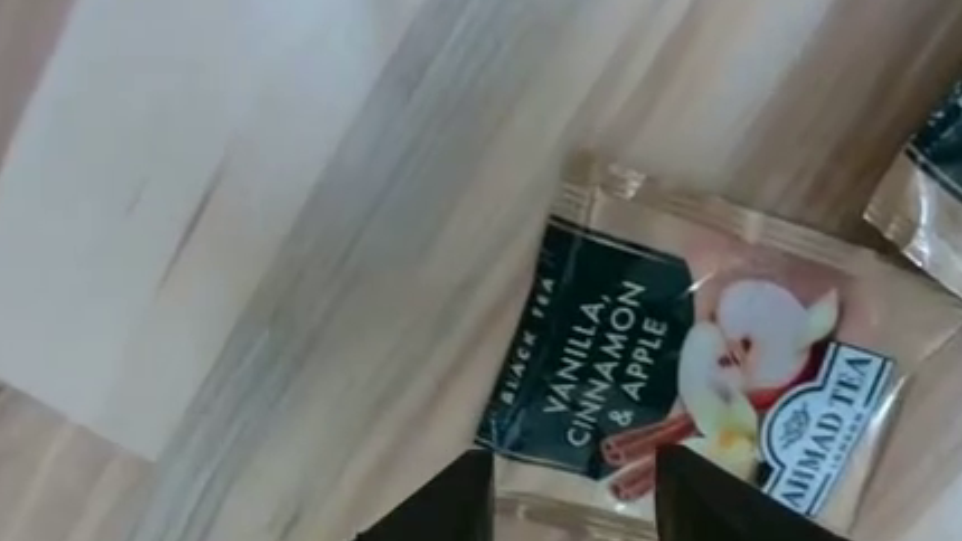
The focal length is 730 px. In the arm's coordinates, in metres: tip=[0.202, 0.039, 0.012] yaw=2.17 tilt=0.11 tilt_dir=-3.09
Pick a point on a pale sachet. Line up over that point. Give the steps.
Pale sachet: at (690, 374)
Spot straight below the gripper: (563, 427)
Gap right in the image ≈ 0.023 m
Gap up in the image ≈ 0.010 m
Image right, in the arm's axes = (cos(yaw), sin(yaw)) = (cos(2.17), sin(2.17)) = (-0.564, 0.826)
Image up, in the arm's axes = (-sin(yaw), cos(yaw)) = (-0.826, -0.564)
Move = gap right * image right + gap up * image up = 0.023 * (-0.564, 0.826) + 0.010 * (-0.826, -0.564) = (-0.021, 0.013) m
Target = tip + move = (0.202, 0.039) + (-0.021, 0.013) = (0.181, 0.052) m
Distance to move = sqrt((-0.021)^2 + 0.013^2) = 0.025 m
Lined up before the move (within 0.02 m)? 0.025 >= 0.02, so no
